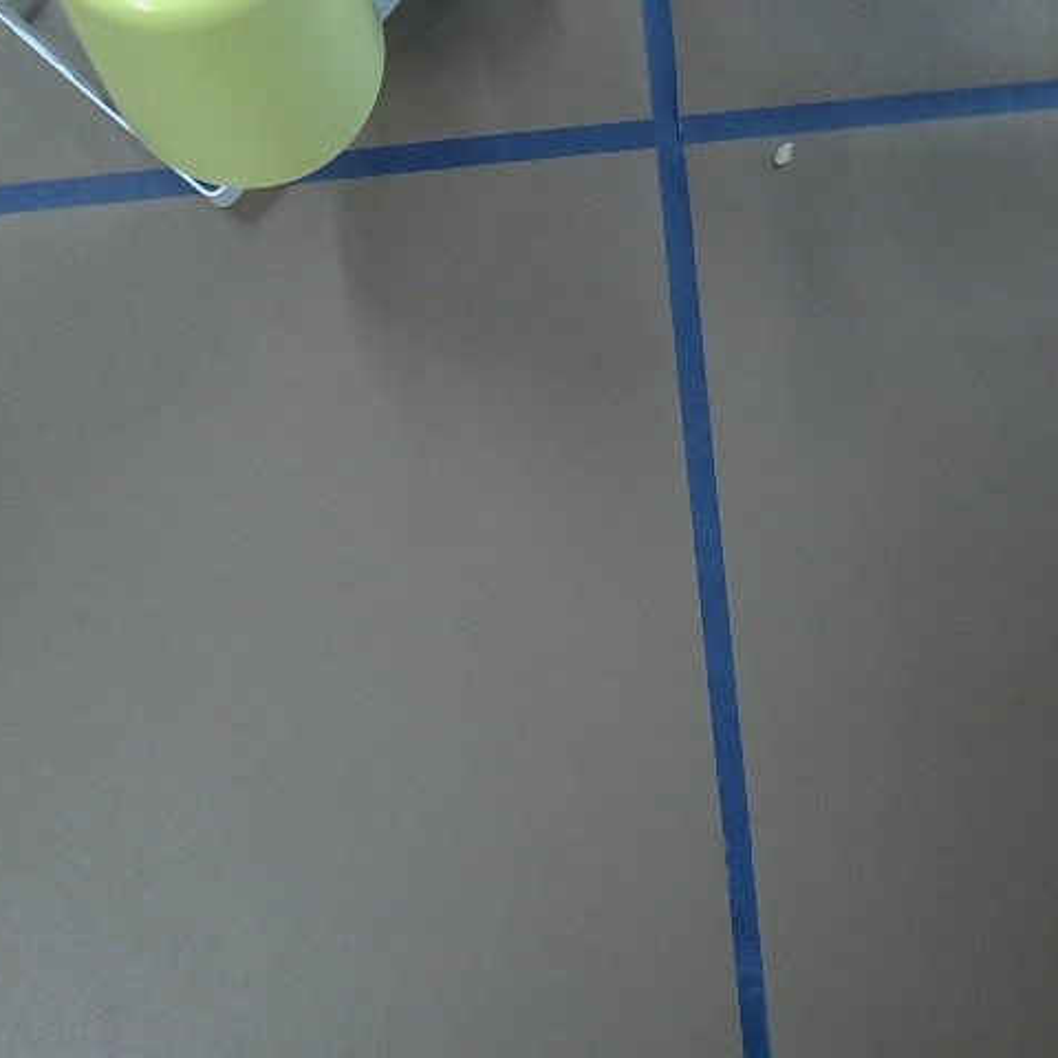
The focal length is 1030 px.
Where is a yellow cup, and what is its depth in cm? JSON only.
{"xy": [245, 93], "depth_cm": 23.3}
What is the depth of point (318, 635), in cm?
36.5
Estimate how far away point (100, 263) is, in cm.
35.8
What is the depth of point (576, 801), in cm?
36.9
